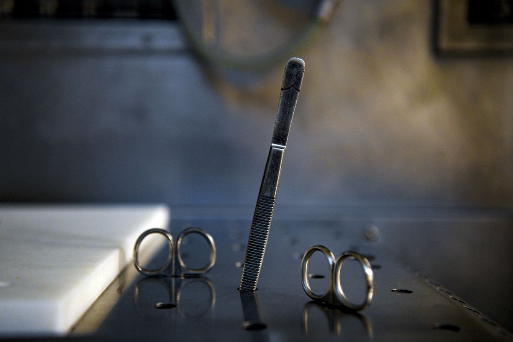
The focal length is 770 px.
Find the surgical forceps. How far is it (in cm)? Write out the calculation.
Position in the image: (272, 175)
Opposite edges: (247, 290), (296, 59)
Size in the image = √((296 − 247)² + (290 − 59)²) = 236 px
Real size ≈ 12.3 cm
Depth = focal length × real size / size in the image = 770 × 12.3 / 236 = 40.1 cm
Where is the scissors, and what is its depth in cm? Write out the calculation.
Position in the image: (174, 252)
Opposite edges: (133, 254), (214, 249)
Size in the image = √((214 − 133)² + (254 − 249)²) = 81 px
Real size ≈ 4.9 cm
Depth = focal length × real size / size in the image = 770 × 4.9 / 81 = 46.6 cm
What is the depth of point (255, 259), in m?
0.406
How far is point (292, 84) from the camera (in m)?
0.388
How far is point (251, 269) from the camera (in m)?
0.415
